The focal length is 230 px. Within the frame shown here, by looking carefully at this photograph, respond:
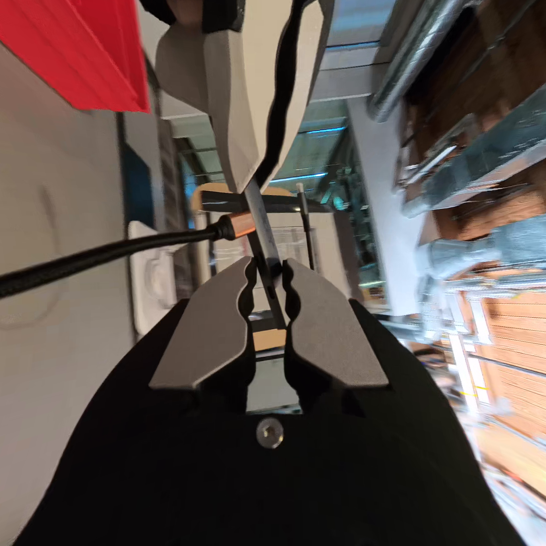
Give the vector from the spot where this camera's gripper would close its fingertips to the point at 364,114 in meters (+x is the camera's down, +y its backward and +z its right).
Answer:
(-2.104, -2.911, 1.221)

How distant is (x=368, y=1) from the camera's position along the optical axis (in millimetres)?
2395

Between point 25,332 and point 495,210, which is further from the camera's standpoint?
point 495,210

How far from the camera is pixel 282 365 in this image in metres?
4.51

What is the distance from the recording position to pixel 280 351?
3.88 meters

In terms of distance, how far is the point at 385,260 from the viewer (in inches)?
110.92

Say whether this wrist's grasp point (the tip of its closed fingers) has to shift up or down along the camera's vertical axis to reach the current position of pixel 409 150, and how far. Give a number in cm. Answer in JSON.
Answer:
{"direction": "up", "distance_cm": 160.6}

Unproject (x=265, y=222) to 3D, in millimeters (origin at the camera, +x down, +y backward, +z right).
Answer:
(-28, -128, -4)

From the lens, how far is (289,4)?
87 mm

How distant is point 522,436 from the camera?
84.24 inches

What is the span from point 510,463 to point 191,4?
3.47 metres

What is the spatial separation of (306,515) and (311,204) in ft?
1.78

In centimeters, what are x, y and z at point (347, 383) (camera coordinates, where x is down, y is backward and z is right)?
(3.1, -6.4, 2.1)

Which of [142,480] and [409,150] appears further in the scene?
[409,150]

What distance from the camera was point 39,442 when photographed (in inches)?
8.97

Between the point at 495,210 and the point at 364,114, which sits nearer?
the point at 495,210

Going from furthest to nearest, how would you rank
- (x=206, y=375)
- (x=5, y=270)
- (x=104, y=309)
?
1. (x=104, y=309)
2. (x=5, y=270)
3. (x=206, y=375)

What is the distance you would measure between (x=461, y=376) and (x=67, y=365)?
10.649 feet

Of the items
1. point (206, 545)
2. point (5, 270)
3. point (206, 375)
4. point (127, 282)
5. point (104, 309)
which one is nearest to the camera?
point (206, 545)

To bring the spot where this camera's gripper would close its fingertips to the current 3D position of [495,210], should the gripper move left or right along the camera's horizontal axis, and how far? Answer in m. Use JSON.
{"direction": "right", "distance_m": 2.360}

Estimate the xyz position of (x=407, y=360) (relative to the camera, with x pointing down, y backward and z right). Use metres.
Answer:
(0.027, -0.070, 0.041)

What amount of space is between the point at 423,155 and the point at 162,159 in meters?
3.28

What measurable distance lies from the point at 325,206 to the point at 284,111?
0.46 metres

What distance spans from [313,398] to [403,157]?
3.70 meters

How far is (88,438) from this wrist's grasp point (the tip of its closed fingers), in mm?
111

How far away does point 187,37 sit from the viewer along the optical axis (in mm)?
92

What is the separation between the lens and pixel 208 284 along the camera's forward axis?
0.341 ft
